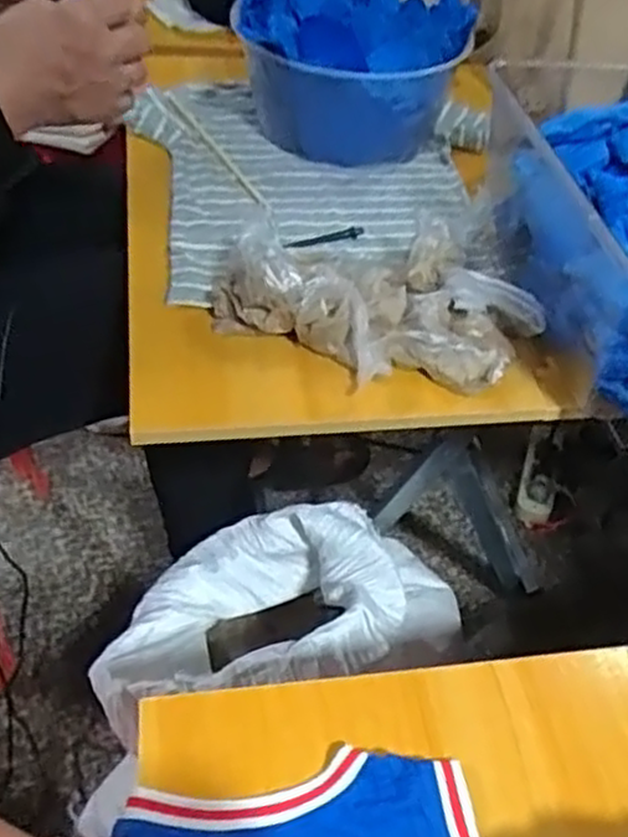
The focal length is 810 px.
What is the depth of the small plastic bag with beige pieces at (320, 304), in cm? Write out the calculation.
Endpoints: (212, 290), (392, 362)
Actual size ≈ 15.2 cm
Size in pixels = sqrt((392 - 212)^2 + (362 - 290)^2) = 194 px
Distance from the camera = focal length * actual size / size in pixels = 810 * 15.2 / 194 = 63.5 cm
